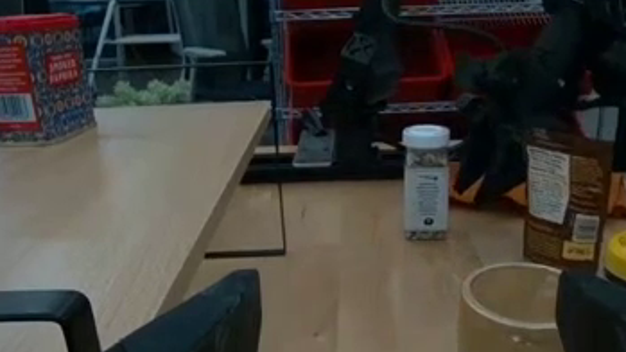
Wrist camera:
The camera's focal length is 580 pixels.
Would turning the camera right swing it away from or toward the brown pouch?
Toward
If the next step is grabbing the brown pouch, which way, right or left in the camera image, should the gripper head?
Right
